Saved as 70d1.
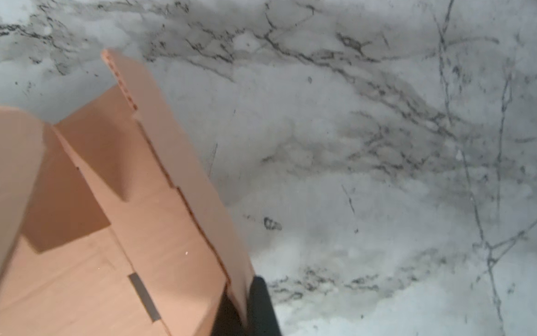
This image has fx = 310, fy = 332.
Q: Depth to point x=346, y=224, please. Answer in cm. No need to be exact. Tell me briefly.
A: 15 cm or so.
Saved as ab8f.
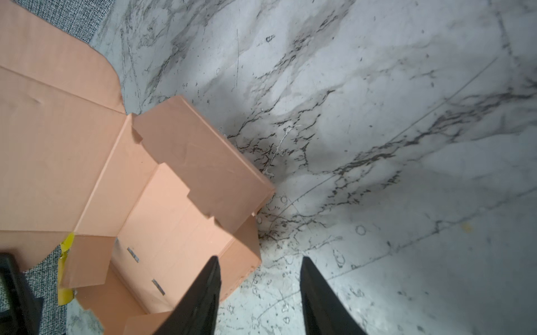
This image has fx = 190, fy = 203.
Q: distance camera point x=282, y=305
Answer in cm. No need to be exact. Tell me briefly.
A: 14 cm, roughly.
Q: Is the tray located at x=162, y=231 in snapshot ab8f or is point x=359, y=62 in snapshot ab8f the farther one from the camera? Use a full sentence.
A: The farther one is the tray located at x=162, y=231 in snapshot ab8f.
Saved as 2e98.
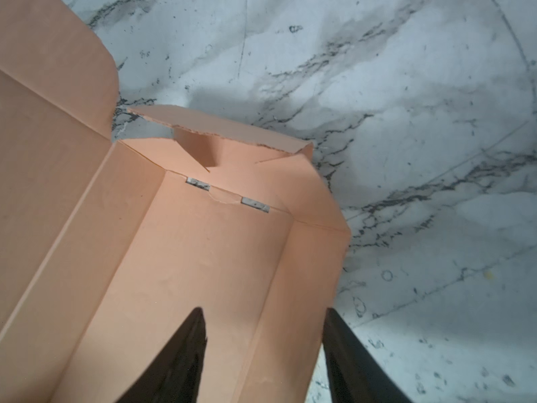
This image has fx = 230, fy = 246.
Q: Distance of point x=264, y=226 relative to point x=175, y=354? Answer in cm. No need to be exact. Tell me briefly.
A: They're about 9 cm apart.
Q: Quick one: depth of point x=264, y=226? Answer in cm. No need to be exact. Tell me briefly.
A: 15 cm or so.
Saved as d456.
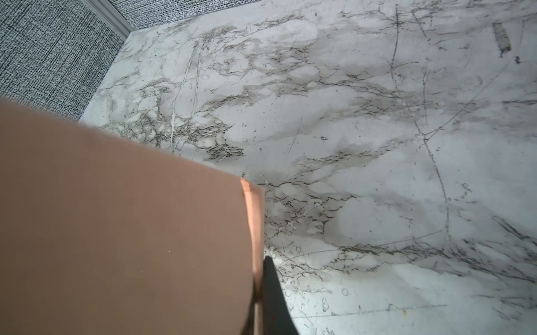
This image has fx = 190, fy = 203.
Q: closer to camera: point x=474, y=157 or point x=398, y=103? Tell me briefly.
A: That's point x=474, y=157.
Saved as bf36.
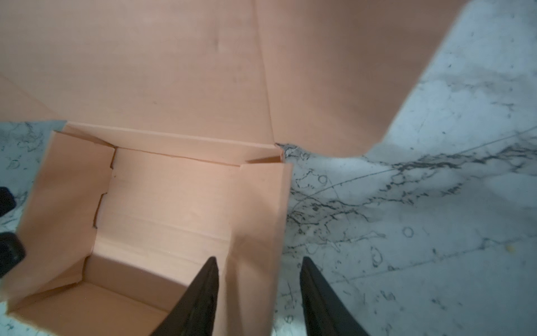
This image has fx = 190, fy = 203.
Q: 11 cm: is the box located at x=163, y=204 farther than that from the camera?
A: Yes
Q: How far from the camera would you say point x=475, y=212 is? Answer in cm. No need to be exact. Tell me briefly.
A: About 11 cm.
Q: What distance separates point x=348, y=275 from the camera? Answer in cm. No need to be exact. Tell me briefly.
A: Depth: 11 cm.
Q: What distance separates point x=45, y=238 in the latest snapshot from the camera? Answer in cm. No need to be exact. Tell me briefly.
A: Close to 12 cm.
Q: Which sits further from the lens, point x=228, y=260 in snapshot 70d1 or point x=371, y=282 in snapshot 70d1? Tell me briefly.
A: Point x=371, y=282 in snapshot 70d1 is the farther one.
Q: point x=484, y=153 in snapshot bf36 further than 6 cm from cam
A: Yes
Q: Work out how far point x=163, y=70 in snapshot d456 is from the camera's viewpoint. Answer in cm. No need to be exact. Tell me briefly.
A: 46 cm or so.
